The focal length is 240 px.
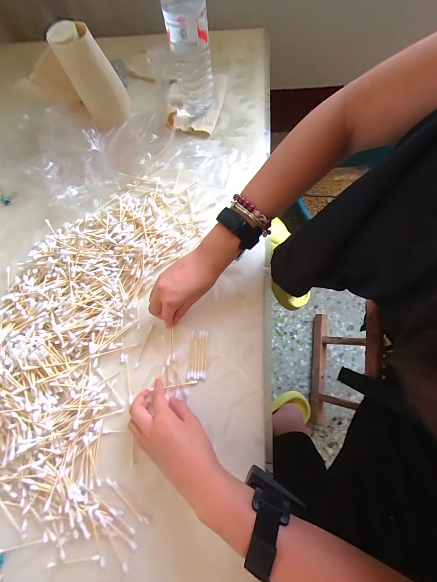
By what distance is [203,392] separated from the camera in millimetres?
348

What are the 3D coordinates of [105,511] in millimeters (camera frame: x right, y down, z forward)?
(-145, 283, 313)

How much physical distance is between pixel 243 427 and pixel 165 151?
0.478m

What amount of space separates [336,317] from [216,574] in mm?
632

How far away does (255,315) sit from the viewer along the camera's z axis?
0.373 m

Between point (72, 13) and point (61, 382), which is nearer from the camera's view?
point (61, 382)

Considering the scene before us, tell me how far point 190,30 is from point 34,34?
62.5cm

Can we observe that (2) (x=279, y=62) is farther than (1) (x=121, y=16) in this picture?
No

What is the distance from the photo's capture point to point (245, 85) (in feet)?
1.529

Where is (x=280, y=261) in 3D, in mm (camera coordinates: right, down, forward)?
(86, -41, 338)

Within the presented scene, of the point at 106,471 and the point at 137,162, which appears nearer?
the point at 106,471

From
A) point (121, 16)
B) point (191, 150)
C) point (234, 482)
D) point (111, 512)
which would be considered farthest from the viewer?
point (121, 16)

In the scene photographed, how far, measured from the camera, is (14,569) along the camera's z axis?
1.015 ft

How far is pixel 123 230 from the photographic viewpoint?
15.65 inches

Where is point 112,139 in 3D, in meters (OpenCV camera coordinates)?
(-0.199, -0.283, 0.456)

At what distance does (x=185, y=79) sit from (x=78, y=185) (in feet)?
0.837

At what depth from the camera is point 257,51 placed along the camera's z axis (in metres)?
0.461

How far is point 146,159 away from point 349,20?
1.392ft

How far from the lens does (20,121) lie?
46.0 cm

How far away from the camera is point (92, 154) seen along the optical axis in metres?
0.447

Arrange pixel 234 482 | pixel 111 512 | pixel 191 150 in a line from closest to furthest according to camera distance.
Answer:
pixel 234 482
pixel 111 512
pixel 191 150

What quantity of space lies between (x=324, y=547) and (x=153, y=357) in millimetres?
272

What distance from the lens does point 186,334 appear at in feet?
1.208
